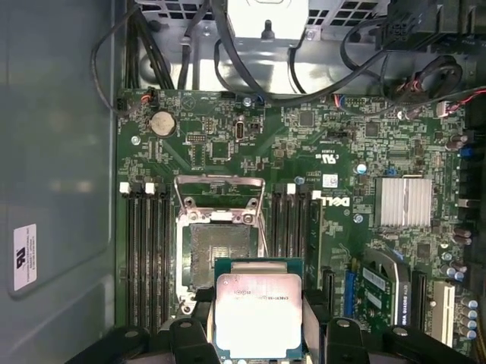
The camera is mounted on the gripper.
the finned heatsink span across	47 mm
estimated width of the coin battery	20 mm
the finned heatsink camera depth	258 mm
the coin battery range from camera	253 mm
